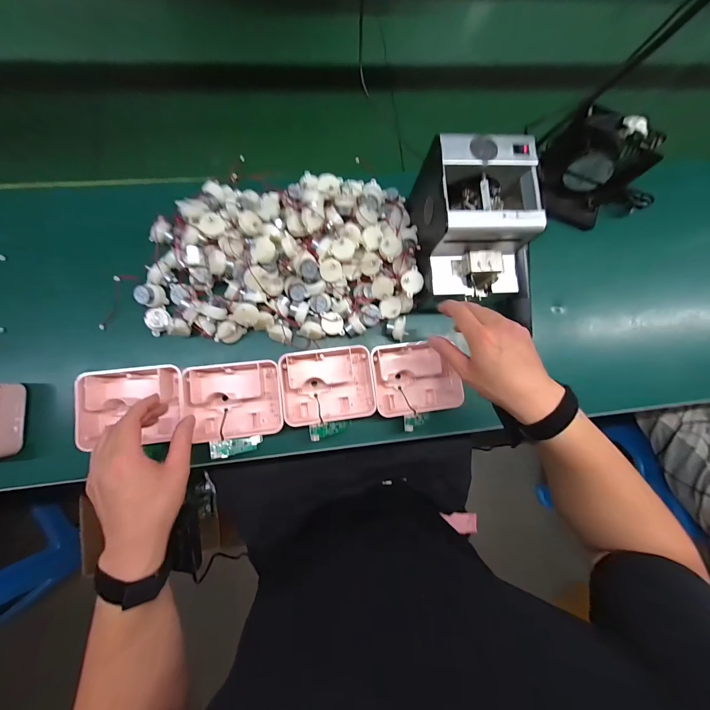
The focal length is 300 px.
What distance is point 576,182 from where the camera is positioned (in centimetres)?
46.1

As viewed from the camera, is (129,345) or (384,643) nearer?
(384,643)

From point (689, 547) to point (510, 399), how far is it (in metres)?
0.218

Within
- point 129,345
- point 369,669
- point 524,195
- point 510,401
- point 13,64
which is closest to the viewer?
point 510,401

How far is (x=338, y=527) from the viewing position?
20.68 inches

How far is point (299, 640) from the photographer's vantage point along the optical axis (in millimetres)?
433

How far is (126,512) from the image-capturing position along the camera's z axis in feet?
0.924

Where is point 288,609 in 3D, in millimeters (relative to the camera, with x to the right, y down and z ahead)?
(-98, 377, 450)

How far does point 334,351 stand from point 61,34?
0.834 meters

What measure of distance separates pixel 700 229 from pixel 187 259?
1001 mm

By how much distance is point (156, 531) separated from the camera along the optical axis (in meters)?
0.294

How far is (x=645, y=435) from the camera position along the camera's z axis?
0.770m

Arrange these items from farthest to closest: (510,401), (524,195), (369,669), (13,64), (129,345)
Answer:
(13,64), (129,345), (369,669), (524,195), (510,401)

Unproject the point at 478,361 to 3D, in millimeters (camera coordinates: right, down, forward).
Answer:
(130, 6, 321)

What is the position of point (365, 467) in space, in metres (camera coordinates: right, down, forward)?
(0.019, 0.207, 0.560)

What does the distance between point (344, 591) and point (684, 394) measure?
2.192 feet

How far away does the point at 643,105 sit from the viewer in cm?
79.2

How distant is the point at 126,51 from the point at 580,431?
109.9cm

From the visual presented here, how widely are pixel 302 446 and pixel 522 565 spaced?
0.449m

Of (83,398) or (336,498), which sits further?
(336,498)

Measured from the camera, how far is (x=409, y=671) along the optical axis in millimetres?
420

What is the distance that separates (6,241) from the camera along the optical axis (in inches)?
17.37
